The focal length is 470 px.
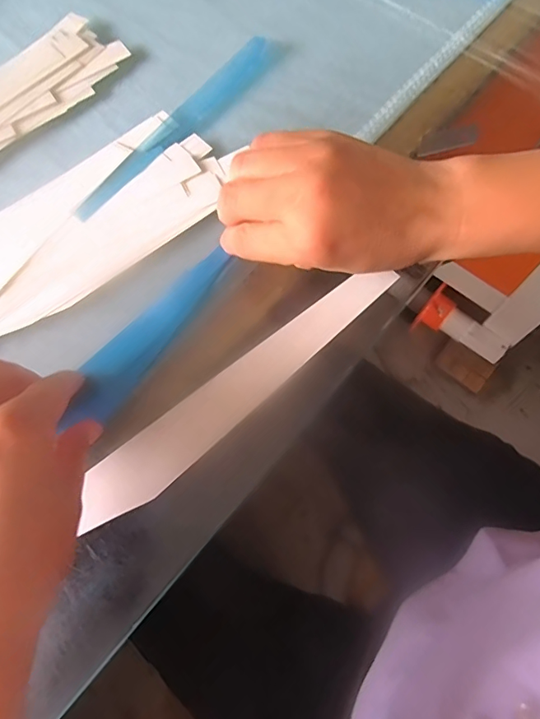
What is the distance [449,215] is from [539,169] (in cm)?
5.5

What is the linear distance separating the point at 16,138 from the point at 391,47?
0.994ft

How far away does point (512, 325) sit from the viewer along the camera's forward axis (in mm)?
1020

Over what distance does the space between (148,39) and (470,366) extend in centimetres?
94.1

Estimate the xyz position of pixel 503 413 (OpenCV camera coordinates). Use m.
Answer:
(0.546, 0.126, 1.104)

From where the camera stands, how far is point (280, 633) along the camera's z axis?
51.5 centimetres

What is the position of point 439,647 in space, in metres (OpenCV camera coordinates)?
(0.120, 0.204, 0.335)

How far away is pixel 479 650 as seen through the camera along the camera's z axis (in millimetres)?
275

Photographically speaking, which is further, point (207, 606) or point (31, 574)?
point (207, 606)

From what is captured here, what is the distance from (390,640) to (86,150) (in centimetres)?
47.1

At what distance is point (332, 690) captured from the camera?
0.49m

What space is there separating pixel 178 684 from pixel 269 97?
562 millimetres

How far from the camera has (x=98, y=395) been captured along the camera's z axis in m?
0.28

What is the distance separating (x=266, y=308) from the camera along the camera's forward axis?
0.31m

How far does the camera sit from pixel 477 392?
3.599ft

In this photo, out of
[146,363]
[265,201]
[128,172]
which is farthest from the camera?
[128,172]

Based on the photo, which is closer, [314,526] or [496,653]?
[496,653]

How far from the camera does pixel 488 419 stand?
1090 mm

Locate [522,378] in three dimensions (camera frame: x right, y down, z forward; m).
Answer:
(0.581, 0.045, 1.087)

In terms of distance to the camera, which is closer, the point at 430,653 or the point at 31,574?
the point at 31,574

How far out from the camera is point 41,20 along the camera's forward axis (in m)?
0.42

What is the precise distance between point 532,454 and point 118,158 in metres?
1.13

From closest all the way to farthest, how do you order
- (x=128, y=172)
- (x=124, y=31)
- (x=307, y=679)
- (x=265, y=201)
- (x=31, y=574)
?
(x=31, y=574) < (x=265, y=201) < (x=128, y=172) < (x=124, y=31) < (x=307, y=679)
